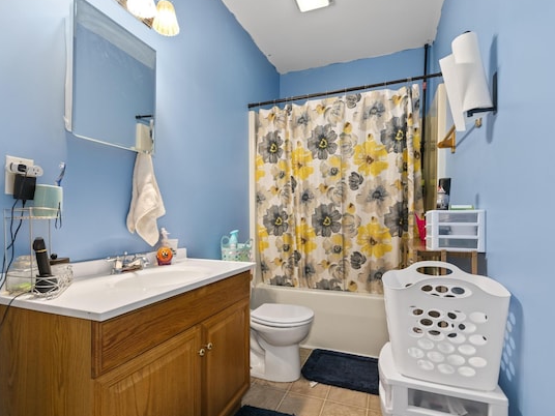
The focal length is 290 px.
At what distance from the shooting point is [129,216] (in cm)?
145

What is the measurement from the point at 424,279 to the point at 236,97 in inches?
83.2

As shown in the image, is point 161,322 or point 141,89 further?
point 141,89

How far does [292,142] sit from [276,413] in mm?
1978

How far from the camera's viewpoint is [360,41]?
2758 millimetres

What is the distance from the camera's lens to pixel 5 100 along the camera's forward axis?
3.28ft

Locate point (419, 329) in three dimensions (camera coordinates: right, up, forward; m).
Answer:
(0.49, -0.42, 1.02)

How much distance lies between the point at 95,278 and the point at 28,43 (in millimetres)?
937

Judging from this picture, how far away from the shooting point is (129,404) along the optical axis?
0.92m

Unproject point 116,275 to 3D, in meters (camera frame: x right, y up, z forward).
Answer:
(-0.73, -0.30, 1.31)

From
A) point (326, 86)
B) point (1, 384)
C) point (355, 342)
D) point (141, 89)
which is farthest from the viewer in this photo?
point (326, 86)

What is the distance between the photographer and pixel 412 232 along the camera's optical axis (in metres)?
2.24

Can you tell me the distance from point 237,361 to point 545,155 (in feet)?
5.08

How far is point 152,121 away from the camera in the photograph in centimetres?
158

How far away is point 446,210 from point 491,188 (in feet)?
0.69

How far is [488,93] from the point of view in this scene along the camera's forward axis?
108 centimetres

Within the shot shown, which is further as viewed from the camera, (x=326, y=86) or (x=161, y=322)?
(x=326, y=86)

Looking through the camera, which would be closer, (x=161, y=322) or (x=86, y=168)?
(x=161, y=322)

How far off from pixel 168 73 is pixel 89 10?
0.51 m

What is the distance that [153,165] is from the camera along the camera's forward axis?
5.32ft

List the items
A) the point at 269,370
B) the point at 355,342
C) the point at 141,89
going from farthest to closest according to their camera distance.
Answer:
the point at 355,342, the point at 269,370, the point at 141,89

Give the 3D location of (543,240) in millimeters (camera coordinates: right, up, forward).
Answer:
(703, -86, 778)

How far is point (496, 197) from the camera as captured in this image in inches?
43.4
